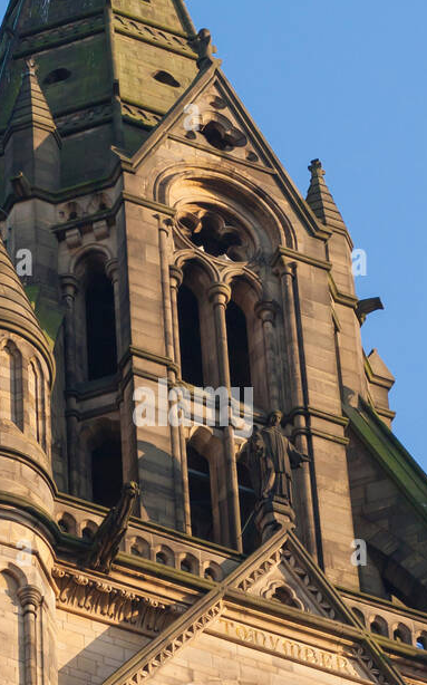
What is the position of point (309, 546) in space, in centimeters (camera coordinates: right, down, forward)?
(118, 250, 4658)

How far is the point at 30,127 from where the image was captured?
51572mm

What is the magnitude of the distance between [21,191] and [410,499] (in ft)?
22.0

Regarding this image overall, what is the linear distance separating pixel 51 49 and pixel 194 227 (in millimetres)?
5156

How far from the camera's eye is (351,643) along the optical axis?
44234mm

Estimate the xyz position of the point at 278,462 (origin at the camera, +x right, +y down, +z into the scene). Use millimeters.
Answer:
(796, 1475, 46607)

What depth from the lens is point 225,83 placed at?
5305 centimetres

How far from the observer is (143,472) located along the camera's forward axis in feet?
151

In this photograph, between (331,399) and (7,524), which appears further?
(331,399)

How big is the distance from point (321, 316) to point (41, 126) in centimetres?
475

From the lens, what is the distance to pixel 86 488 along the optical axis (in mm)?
46990

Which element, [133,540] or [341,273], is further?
[341,273]

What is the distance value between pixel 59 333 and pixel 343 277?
256 inches

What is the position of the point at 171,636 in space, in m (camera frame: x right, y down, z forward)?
(-0.48, 3.30, 42.45)

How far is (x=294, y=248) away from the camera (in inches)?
2012

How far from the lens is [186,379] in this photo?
49.4m

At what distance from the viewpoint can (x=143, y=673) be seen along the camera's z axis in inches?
1647

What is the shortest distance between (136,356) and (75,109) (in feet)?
21.0

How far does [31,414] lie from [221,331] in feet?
20.6

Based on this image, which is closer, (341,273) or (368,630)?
(368,630)

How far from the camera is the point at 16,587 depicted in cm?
4127
